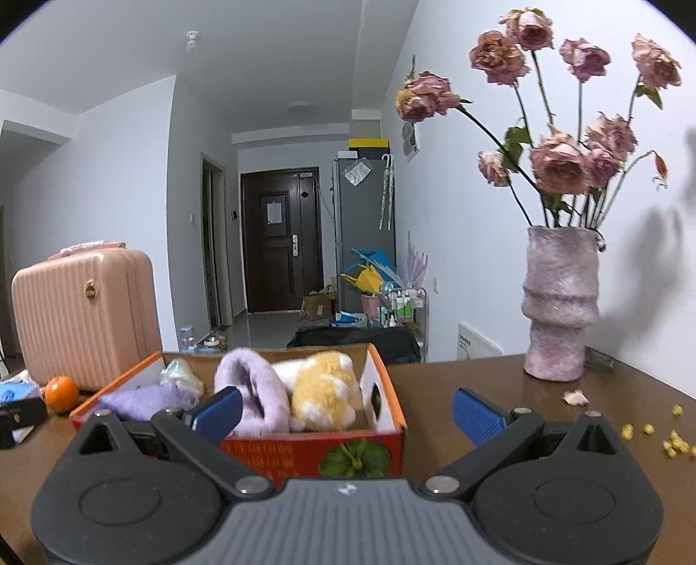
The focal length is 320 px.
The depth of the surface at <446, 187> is 147.7 centimeters.
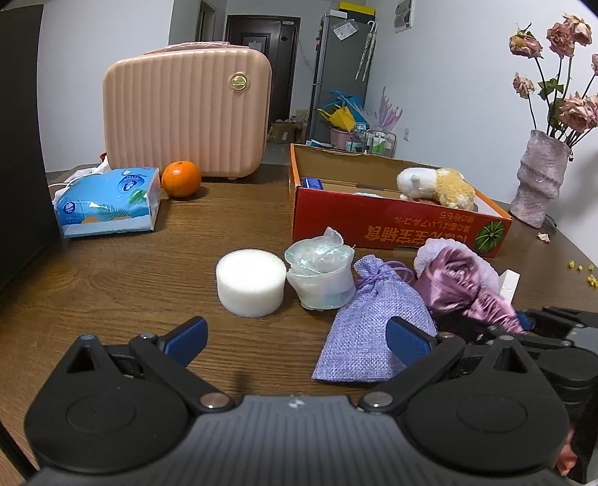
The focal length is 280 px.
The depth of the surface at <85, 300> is 20.7 centimeters.
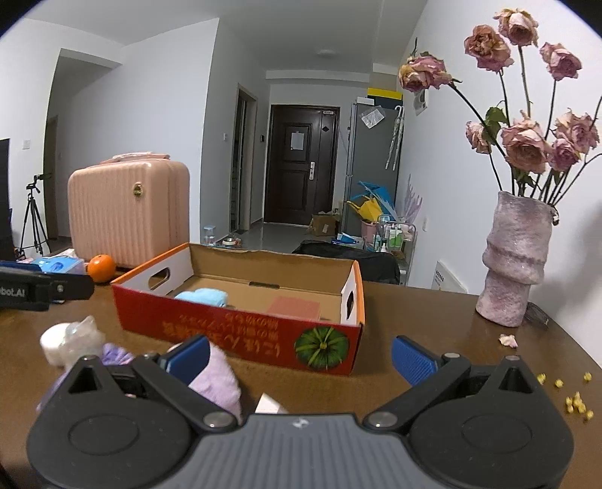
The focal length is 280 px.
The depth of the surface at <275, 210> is 483.1 centimeters.
